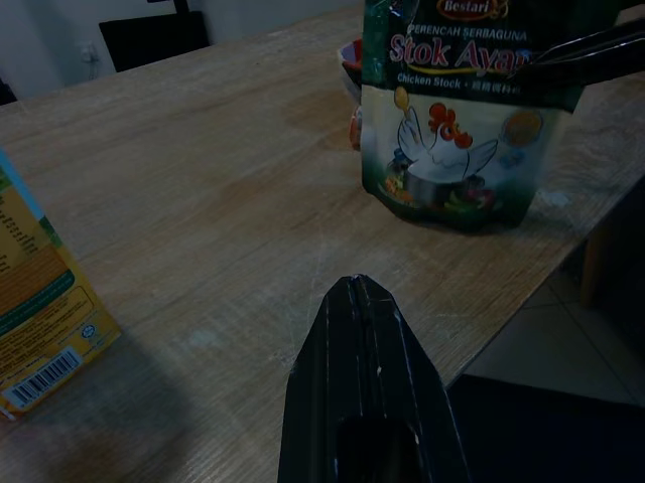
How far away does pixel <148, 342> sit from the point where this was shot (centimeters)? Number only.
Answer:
24.3
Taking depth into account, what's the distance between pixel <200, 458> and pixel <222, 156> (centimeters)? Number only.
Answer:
29.4
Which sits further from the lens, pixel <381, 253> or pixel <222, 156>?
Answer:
pixel <222, 156>
